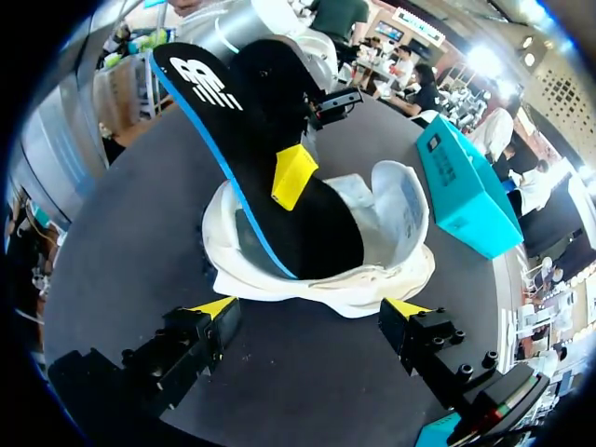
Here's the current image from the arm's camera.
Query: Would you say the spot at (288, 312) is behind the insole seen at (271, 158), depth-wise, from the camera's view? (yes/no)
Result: Yes
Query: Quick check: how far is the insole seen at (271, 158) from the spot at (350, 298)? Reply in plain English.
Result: Around 14.8 centimetres.
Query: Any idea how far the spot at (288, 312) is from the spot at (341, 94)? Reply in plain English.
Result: Just about 22.3 centimetres.
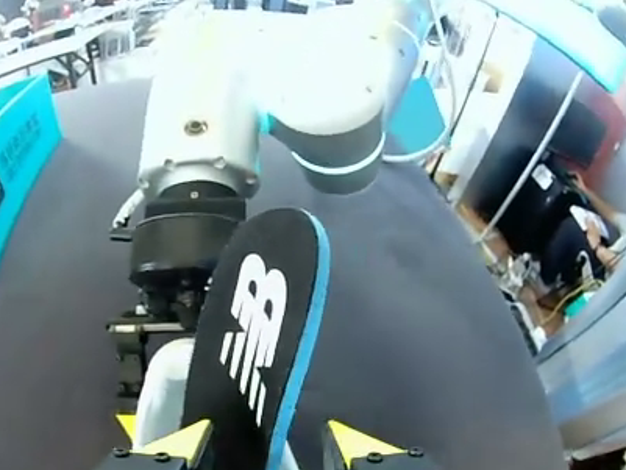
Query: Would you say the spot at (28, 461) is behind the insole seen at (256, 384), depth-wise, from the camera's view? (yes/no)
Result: Yes
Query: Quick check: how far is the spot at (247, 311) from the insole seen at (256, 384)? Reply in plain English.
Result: Around 2.7 centimetres.
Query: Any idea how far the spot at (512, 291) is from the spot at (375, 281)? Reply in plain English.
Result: Just about 161.4 centimetres.
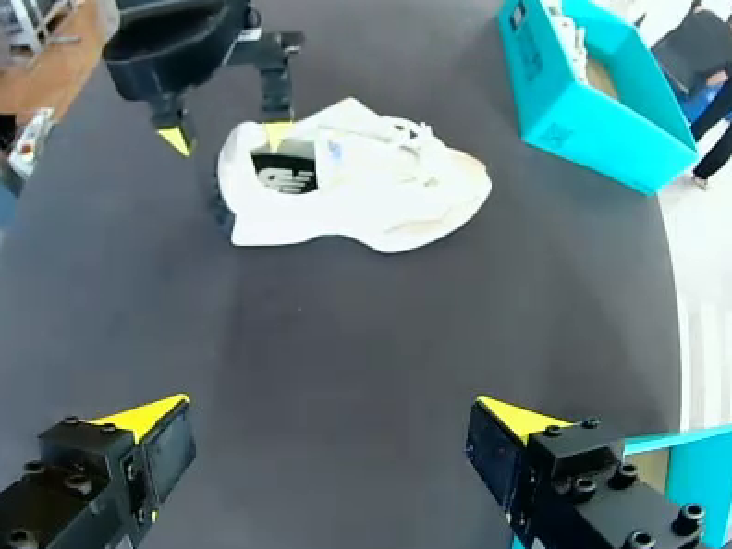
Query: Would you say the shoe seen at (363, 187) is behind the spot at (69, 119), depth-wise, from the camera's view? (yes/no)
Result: No
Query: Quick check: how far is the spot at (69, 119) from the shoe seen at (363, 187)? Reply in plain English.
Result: Around 41.9 centimetres.
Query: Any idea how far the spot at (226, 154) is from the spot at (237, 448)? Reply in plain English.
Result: Just about 26.2 centimetres.
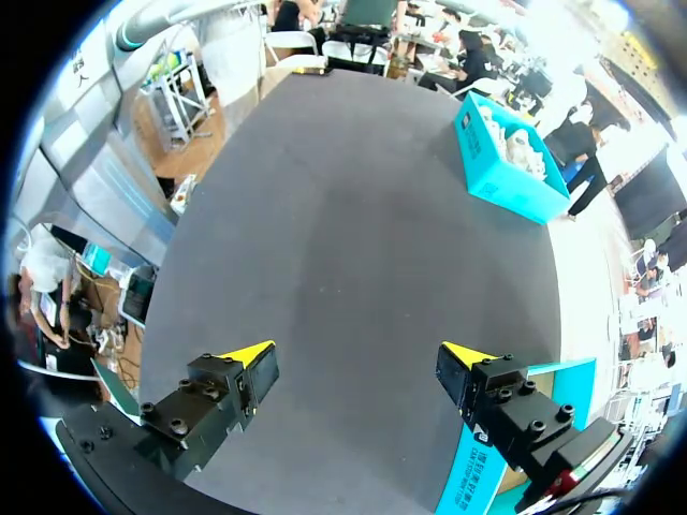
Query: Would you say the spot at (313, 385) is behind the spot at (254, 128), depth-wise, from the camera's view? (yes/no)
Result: No
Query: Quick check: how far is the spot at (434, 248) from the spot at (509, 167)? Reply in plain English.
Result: Around 26.0 centimetres.
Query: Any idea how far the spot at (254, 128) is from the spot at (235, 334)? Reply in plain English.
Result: Just about 52.7 centimetres.
